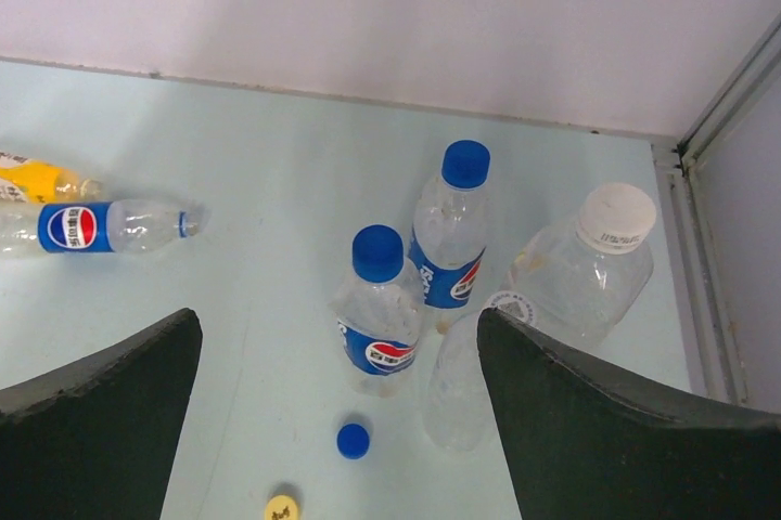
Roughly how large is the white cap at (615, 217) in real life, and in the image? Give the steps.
Actual size ~ 4.3 cm
Opposite edges: (595, 249), (636, 187)
Apparent size = sqrt((636 - 595)**2 + (249 - 187)**2) = 74 px
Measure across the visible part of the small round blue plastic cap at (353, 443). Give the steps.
Actual size ~ 3.0 cm
Opposite edges: (353, 424), (353, 458)
Apparent size = 458 - 424 = 34 px
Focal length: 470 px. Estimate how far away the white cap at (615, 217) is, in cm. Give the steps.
Distance from the camera = focal length * actual size / apparent size = 470 * 4.3 / 74 = 27.3 cm
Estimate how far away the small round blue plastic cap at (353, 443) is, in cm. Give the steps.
Distance from the camera = focal length * actual size / apparent size = 470 * 3.0 / 34 = 41.5 cm
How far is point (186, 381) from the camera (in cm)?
13.7
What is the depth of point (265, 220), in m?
0.572
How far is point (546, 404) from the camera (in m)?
0.098
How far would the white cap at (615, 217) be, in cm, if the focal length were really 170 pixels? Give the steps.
Distance from the camera = focal length * actual size / apparent size = 170 * 4.3 / 74 = 9.9 cm
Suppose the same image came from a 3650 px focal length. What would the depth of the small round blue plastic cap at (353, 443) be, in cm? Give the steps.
Distance from the camera = focal length * actual size / apparent size = 3650 * 3.0 / 34 = 322.1 cm
